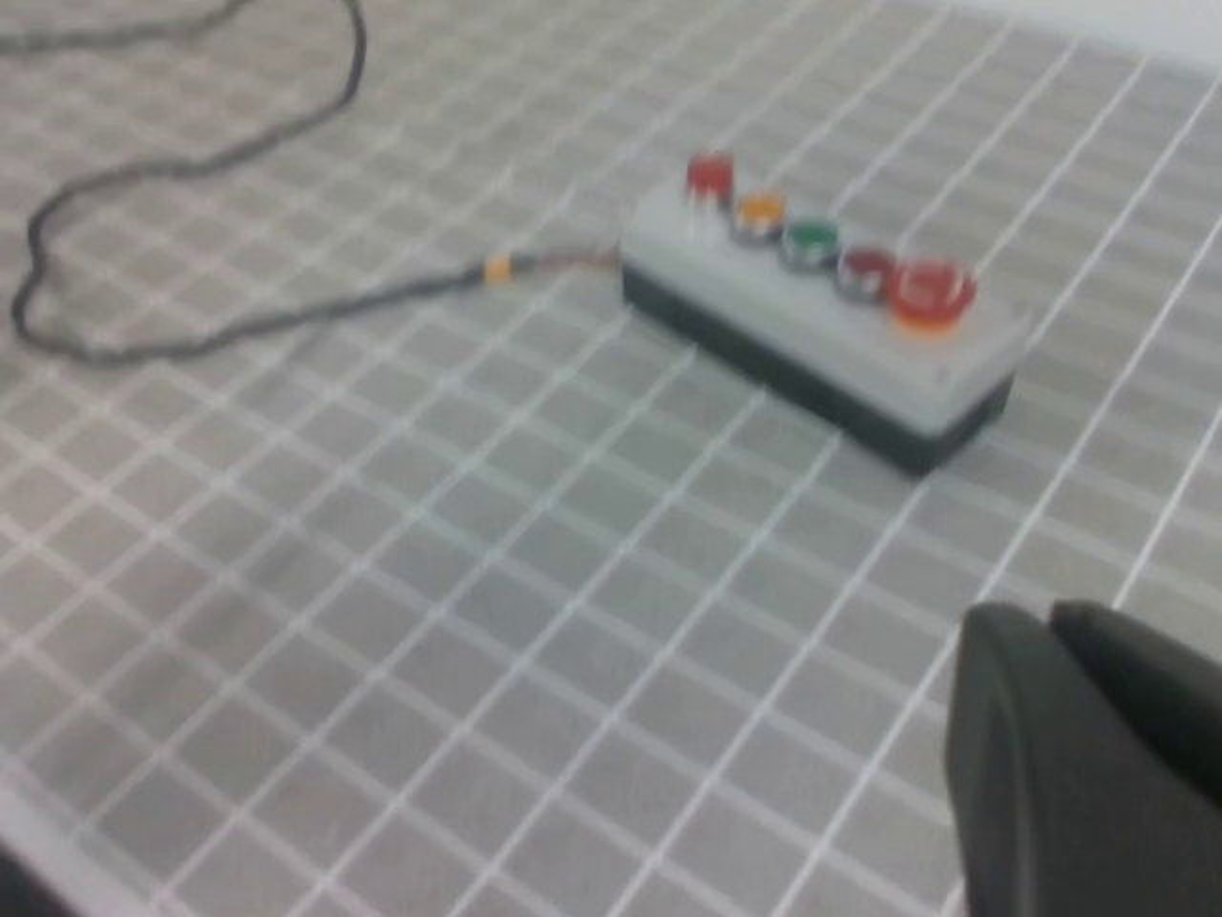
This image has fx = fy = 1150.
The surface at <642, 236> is 5.3 cm above the work surface.
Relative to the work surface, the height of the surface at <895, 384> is 5.1 cm.
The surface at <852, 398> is 2.7 cm above the work surface.
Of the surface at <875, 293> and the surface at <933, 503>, the surface at <933, 503> is lower.
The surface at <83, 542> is 0.0 cm above the work surface.
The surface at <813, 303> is 6.2 cm above the work surface.
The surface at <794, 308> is 6.0 cm above the work surface.
